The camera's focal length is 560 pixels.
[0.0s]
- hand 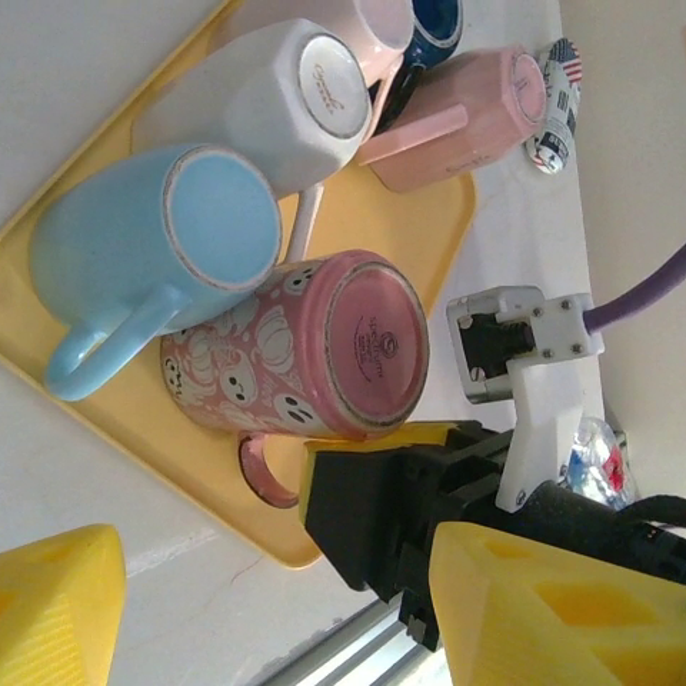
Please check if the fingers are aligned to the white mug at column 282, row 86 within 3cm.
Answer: no
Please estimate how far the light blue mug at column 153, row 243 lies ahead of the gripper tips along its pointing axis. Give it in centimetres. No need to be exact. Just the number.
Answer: 13
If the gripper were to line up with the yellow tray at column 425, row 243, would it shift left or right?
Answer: right
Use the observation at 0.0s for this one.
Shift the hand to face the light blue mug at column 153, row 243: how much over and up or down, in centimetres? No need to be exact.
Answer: left 4; up 2
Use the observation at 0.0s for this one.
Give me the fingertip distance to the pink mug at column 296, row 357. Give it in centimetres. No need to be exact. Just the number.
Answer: 13
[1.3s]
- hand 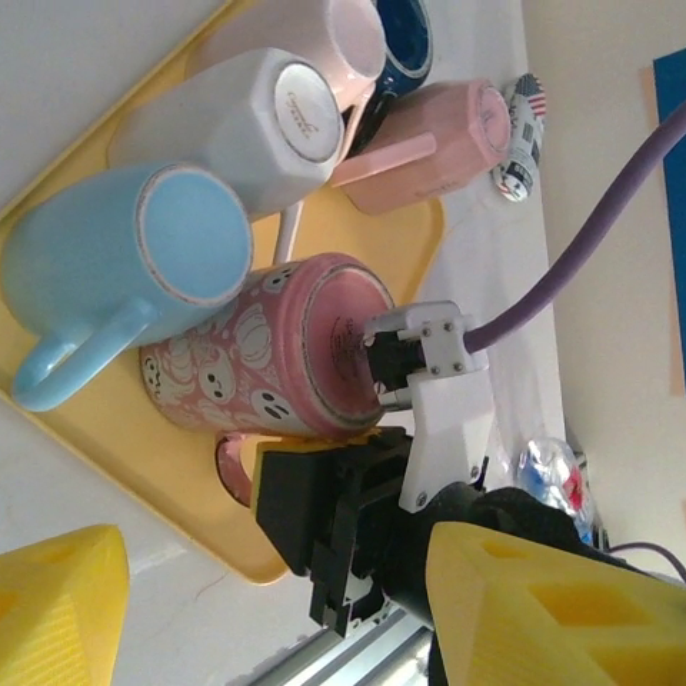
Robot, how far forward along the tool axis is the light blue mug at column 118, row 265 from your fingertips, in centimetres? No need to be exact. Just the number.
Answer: 13
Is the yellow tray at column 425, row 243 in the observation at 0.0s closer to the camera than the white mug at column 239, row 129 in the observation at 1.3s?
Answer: no
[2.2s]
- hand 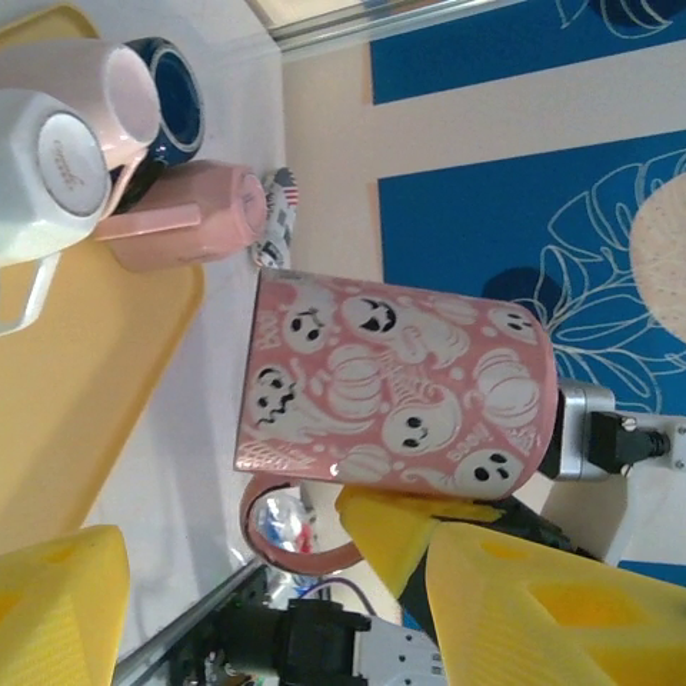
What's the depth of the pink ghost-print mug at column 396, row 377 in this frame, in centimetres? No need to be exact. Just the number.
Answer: 20
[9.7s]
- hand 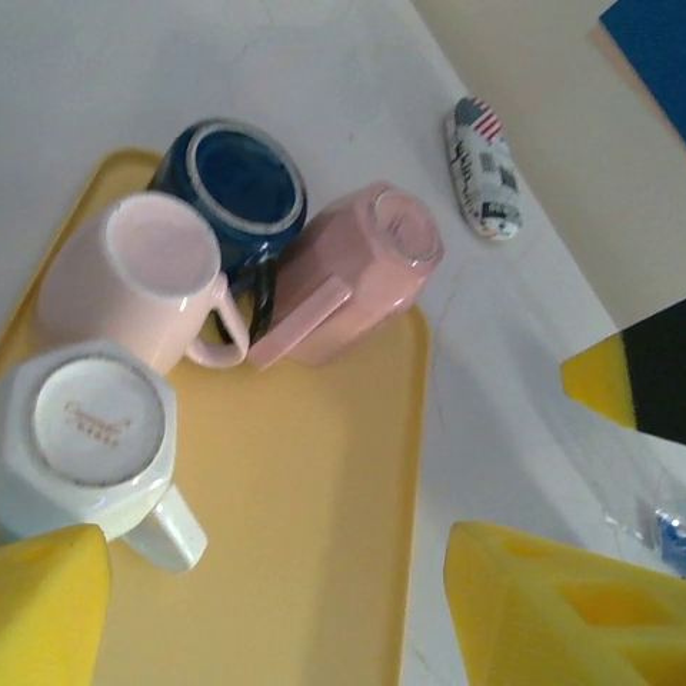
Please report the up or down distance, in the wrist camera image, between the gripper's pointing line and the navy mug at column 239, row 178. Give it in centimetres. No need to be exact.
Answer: up 2
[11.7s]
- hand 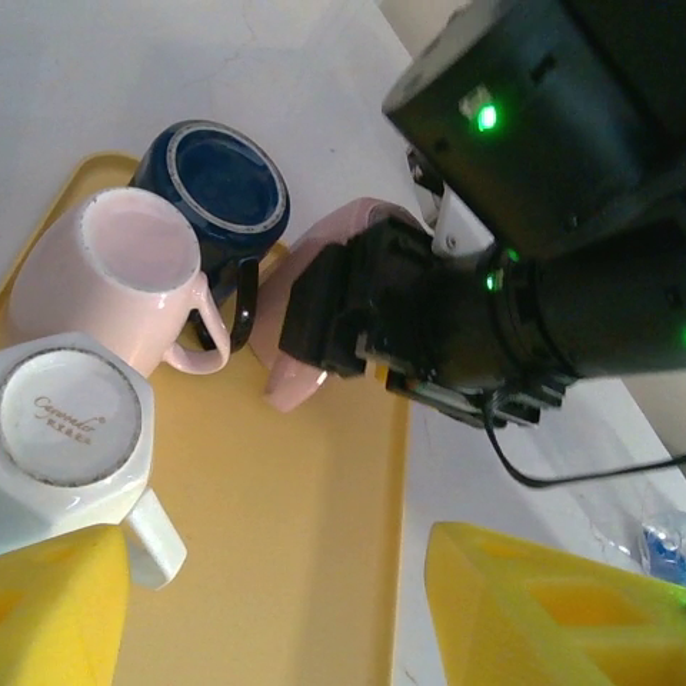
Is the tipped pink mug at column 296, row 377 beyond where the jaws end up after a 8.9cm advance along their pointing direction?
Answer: yes
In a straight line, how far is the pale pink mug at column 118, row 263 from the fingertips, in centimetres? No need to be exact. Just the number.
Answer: 16
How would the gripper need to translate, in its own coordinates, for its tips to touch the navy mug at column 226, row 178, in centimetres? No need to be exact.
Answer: left 3; up 2; forward 24
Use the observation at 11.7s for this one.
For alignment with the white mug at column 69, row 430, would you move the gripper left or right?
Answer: left
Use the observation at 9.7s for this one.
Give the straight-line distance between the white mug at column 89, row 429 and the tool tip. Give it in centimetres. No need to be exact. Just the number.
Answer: 12
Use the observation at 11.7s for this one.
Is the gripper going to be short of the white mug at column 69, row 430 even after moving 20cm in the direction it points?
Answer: no
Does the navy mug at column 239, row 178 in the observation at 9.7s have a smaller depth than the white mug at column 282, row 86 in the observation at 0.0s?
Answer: no
